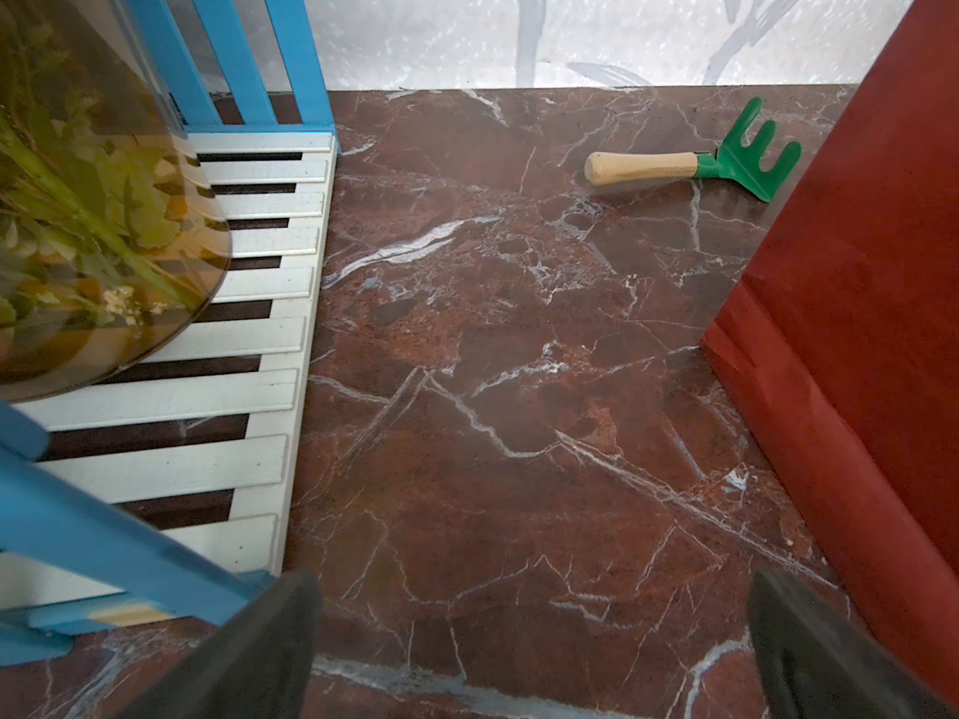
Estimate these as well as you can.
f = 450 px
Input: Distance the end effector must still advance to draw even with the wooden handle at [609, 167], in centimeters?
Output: about 27.6 cm
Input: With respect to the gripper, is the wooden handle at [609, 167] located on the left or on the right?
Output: right
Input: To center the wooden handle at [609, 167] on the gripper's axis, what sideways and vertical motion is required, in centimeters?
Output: 5.5 cm right, then 4.4 cm up
